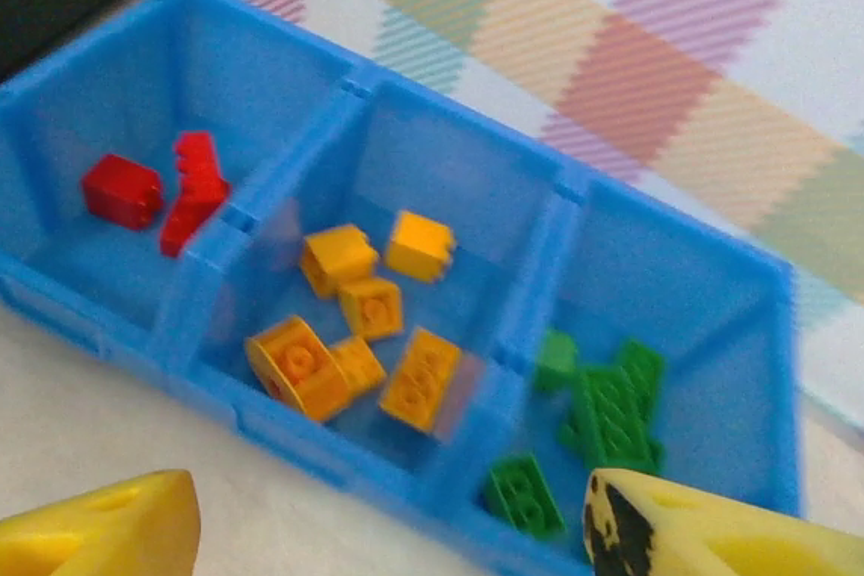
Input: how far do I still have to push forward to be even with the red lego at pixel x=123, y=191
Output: Approx. 0.308 meters
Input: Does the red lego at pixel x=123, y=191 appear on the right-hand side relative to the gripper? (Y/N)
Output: N
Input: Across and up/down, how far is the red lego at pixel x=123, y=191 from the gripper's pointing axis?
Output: 0.175 meters to the left, then 0.049 meters down
